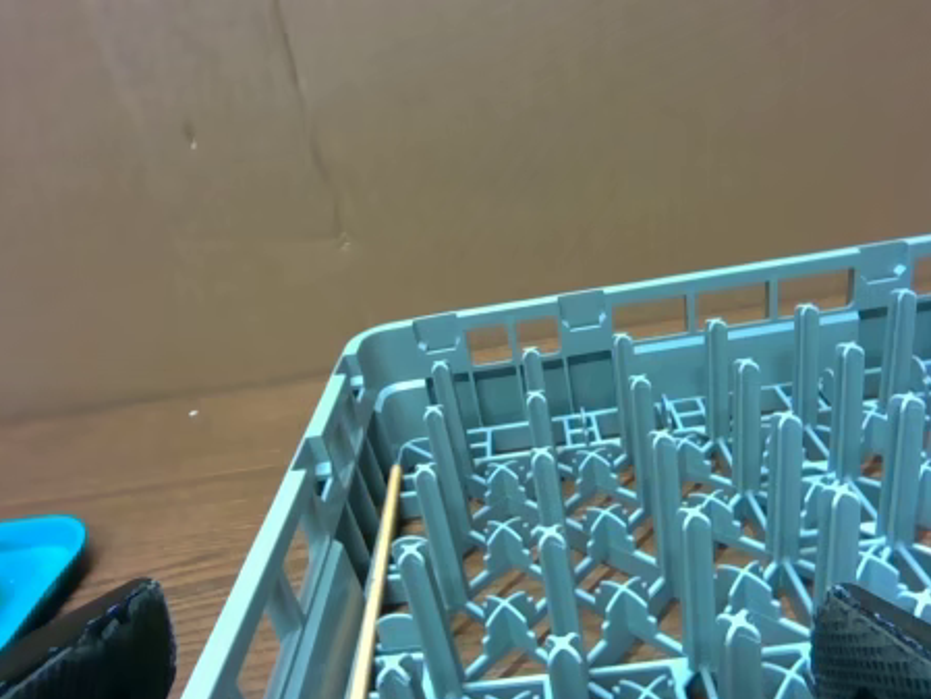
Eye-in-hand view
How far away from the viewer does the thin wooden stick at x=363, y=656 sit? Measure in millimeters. 296 millimeters
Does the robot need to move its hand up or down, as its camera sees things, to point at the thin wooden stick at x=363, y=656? down
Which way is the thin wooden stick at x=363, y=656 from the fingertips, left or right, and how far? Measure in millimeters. left: 57 millimeters
